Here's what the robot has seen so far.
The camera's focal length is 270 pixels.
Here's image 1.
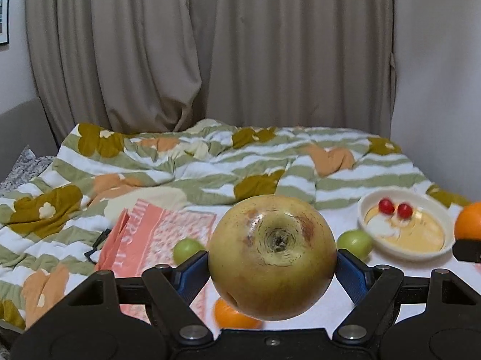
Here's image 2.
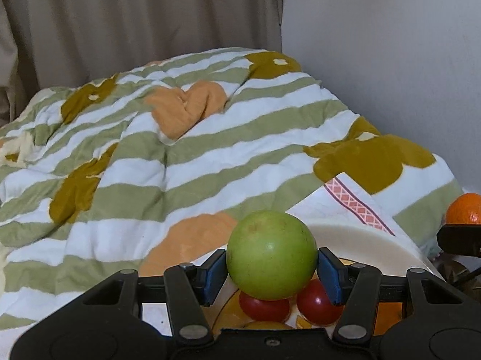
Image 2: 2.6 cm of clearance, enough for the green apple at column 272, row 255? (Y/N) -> N.
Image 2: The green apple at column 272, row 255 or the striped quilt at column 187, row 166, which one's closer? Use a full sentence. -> Between the striped quilt at column 187, row 166 and the green apple at column 272, row 255, the one that comes first in depth is the green apple.
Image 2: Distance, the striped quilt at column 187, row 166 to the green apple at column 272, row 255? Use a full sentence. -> As the crow flies, the striped quilt at column 187, row 166 to the green apple at column 272, row 255 is 47.0 cm.
